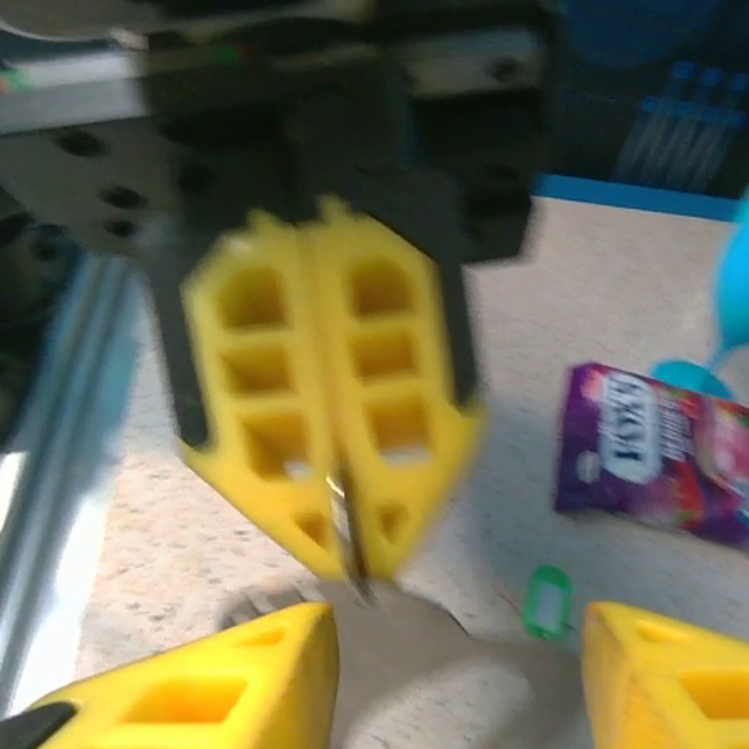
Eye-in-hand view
Prompt: Would pushing the purple packet @ (676, 464) to the left, as seen from the camera, move it toward the green tag @ (544, 601)?
Response: yes

Prompt: Splitting the image down the middle and listing items per half, on which half's list, left or right, does the green tag @ (544, 601) not appear?
Response: left

Prompt: Treating the picture as a map oriented with north at the top, which is further south: the purple packet @ (676, 464) or the green tag @ (544, 601)?
Response: the green tag

